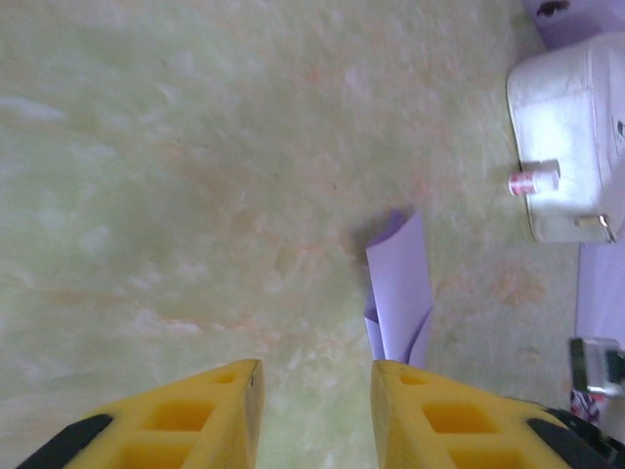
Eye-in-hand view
**Which object has the greater depth, the small red-and-white tube at (532,180) or the spot at pixel (192,355)?**
Farther: the small red-and-white tube at (532,180)

**Which is nearer to us in this shot, the spot at pixel (302,126) or the sheet at (400,283)?**
The spot at pixel (302,126) is nearer the lens.

**How far does the spot at pixel (468,353) lie from the point of view of this shot?**
Close to 41.4cm.

